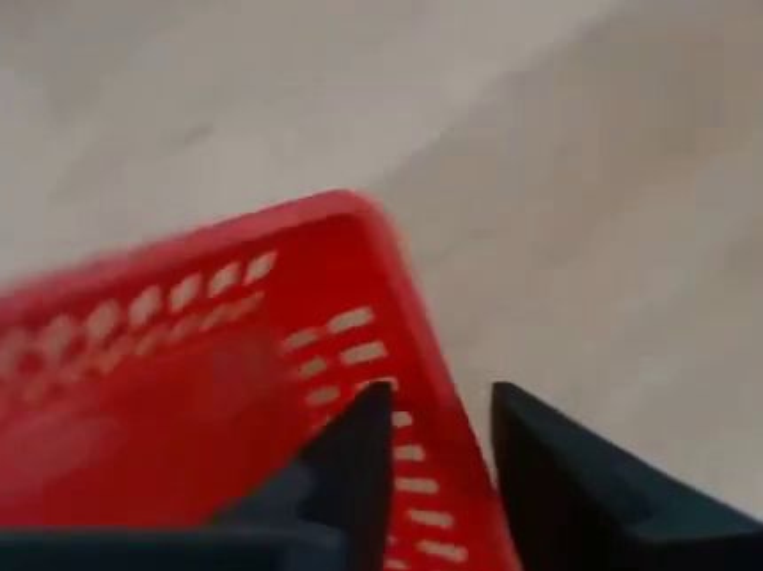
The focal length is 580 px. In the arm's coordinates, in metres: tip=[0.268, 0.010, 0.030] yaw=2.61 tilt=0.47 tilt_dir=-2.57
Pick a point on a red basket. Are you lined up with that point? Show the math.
Red basket: at (96, 399)
Spot straight below the gripper: (440, 411)
Offset right in the picture ≈ -0.072 m
Offset up in the picture ≈ 0.000 m
Picture right, in the arm's axes = (cos(yaw), sin(yaw)) = (cos(2.61), sin(2.61)) = (-0.862, 0.507)
Picture up, in the arm's axes = (-sin(yaw), cos(yaw)) = (-0.507, -0.862)
Move = offset right × picture right + offset up × picture up = -0.072 × (-0.862, 0.507) + 0.000 × (-0.507, -0.862) = (0.062, -0.037) m
Target = tip + move = (0.268, 0.010) + (0.062, -0.037) = (0.330, -0.027) m
Length of the move = √(0.062² + (-0.037)²) = 0.072 m
Lined up (within 0.02 m)? 0.072 ≥ 0.02, so no
